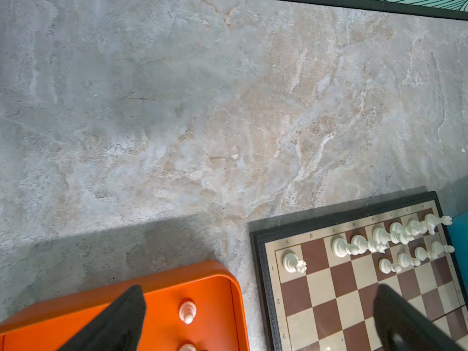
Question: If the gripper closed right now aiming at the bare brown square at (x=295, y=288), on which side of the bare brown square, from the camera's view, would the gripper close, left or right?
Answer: left

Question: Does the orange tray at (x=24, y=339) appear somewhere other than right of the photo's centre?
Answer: yes

